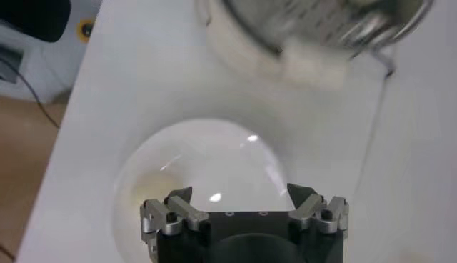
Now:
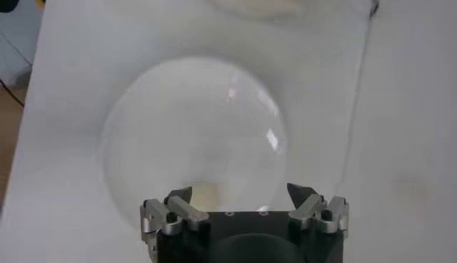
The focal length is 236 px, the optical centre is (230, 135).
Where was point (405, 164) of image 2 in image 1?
[406, 240]
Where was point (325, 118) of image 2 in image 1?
[329, 178]
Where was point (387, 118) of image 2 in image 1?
[392, 187]
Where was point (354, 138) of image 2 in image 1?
[359, 199]
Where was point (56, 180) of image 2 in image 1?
[69, 222]
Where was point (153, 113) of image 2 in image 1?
[161, 168]
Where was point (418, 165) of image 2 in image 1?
[419, 246]
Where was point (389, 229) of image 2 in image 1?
out of view
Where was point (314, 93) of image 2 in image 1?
[320, 154]
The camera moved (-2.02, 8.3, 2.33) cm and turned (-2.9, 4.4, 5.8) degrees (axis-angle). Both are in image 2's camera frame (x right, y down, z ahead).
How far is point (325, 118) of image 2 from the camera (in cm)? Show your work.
Match in image 1: (329, 178)
Lens distortion: small
Corrected for the turn = (329, 178) rotated by (2.9, -4.4, -5.8) degrees = (311, 156)
Parallax in y = 156 - 118 = 38 px
Pixels from centre = 156 - 135 = 21 px
Depth = (focal length · move down - pixels from centre · move ahead) / parallax = (236 · 8.3 - 21 · 2.33) / 38 = (1958.8 - 48.93) / 38 = 1909.87 / 38 = 50.3 cm
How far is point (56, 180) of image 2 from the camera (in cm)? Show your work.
Match in image 1: (69, 222)
Lens distortion: small
Corrected for the turn = (69, 222) rotated by (2.9, -4.4, -5.8) degrees = (54, 230)
Parallax in y = 230 - 180 = 50 px
Pixels from centre = 230 - 135 = 95 px
Depth = (focal length · move down - pixels from centre · move ahead) / parallax = (236 · 8.3 - 95 · 2.33) / 50 = (1958.8 - 221.35) / 50 = 1737.45 / 50 = 34.7 cm
